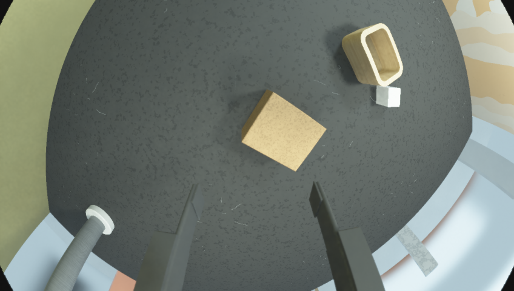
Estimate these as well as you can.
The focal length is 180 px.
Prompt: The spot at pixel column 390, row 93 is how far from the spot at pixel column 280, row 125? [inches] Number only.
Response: 7.7

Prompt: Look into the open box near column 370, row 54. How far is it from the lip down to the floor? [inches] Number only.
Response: 1.7

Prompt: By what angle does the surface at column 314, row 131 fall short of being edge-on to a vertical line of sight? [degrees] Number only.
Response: 90

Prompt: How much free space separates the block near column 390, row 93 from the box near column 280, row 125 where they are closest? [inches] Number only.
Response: 5.2

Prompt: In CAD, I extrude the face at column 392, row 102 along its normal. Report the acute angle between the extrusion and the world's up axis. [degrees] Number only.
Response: 0

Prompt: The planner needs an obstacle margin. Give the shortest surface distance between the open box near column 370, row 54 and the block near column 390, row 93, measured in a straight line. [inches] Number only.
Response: 0.6

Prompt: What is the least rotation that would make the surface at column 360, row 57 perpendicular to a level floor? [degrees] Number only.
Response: 0

